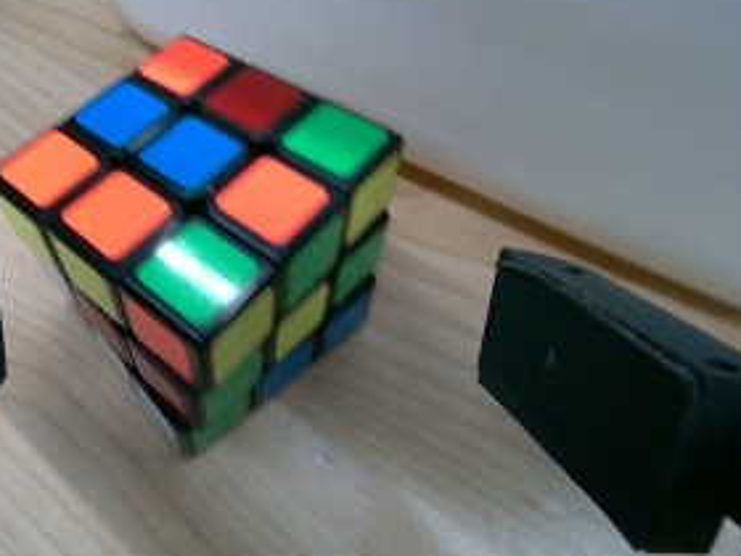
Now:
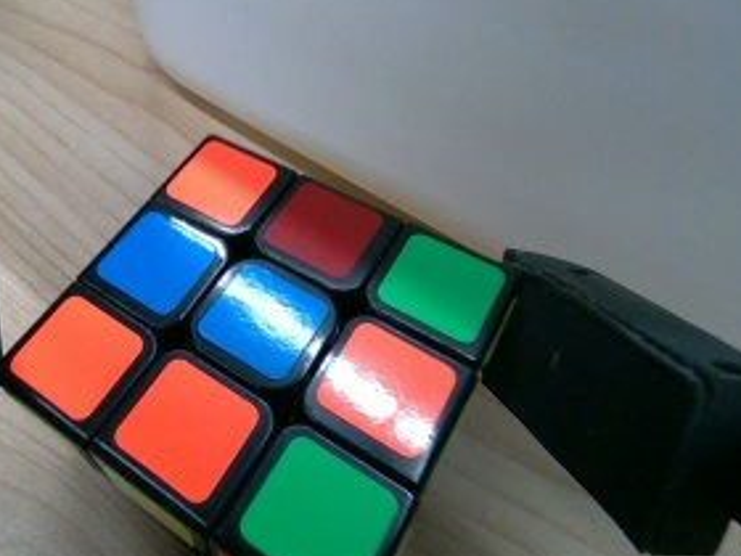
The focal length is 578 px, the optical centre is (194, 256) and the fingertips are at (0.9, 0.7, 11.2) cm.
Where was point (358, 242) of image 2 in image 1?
[279, 108]
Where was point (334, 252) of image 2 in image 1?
[258, 114]
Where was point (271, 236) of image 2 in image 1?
[211, 102]
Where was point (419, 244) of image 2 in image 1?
[327, 113]
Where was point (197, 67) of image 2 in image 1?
[159, 19]
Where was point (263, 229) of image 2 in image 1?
[207, 96]
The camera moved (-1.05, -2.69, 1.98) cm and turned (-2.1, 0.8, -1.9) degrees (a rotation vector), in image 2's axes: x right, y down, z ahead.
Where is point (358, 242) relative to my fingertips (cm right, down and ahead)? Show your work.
Same point in image 1: (279, 108)
Lens distortion: small
With the camera's turn undone = (279, 108) rotated by (2.1, -0.8, 1.9) degrees = (277, 88)
Disparity in y = 88 - 242 = -154 px
Pixels from centre = 88 - 256 = -168 px
Depth = (focal length * move down - pixels from centre * move ahead) / disparity = (578 * (-2.69) - (-168) * 1.98) / (-154) = (-1554.82 - (-332.64)) / (-154) = -1222.18 / (-154) = 7.9 cm
Right of the camera = (x - centre x) * depth / focal length = (358 - 194) * 7.9 / 578 = 2.2 cm
Down from the camera = (y - centre y) * depth / focal length = (242 - 256) * 7.9 / 578 = -0.2 cm
Offset = (right, down, depth) - fingertips = (2.2, -0.2, 7.9) - (0.9, 0.7, 11.2) = (1.3, -0.9, -3.3) cm
Between the fingers? no
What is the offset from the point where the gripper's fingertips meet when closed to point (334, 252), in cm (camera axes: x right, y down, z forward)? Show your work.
Same point in image 1: (258, 114)
Lens distortion: small
With the camera's turn undone = (258, 114) rotated by (2.1, -0.8, 1.9) degrees = (255, 94)
Disparity in y = 94 - 252 = -158 px
Pixels from centre = 94 - 256 = -162 px
Depth = (focal length * move down - pixels from centre * move ahead) / disparity = (578 * (-2.69) - (-162) * 1.98) / (-158) = (-1554.82 - (-320.76)) / (-158) = -1234.06 / (-158) = 7.8 cm
Right of the camera = (x - centre x) * depth / focal length = (334 - 194) * 7.8 / 578 = 1.9 cm
Down from the camera = (y - centre y) * depth / focal length = (252 - 256) * 7.8 / 578 = -0.1 cm
Offset = (right, down, depth) - fingertips = (1.9, -0.1, 7.8) - (0.9, 0.7, 11.2) = (1.0, -0.8, -3.4) cm
Between the fingers? maybe
